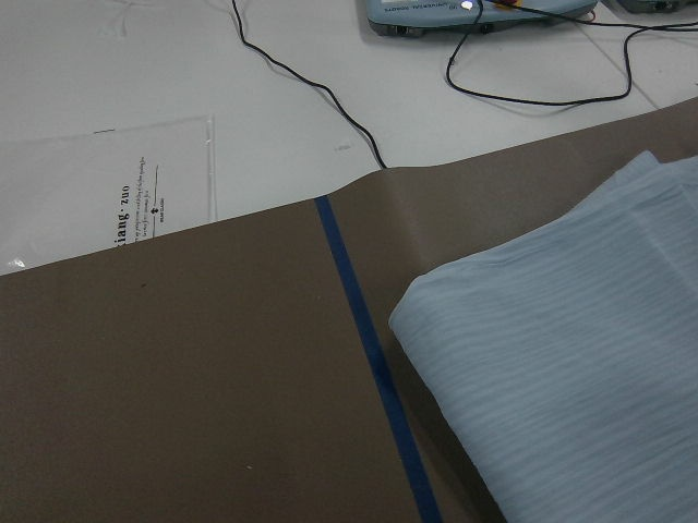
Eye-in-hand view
Input: How far apart, point to point, are the surface at column 672, row 428 and the surface at column 218, row 27? (in m)
Output: 0.691
Input: How far is the surface at column 225, row 269 from where the picture was taken? (in m)
Output: 0.348
Input: Looking at this photo, what's the depth of the surface at column 118, row 224? (in m)
Output: 0.506
Input: Give me the depth of the surface at column 442, row 364. (in m)
Output: 0.270
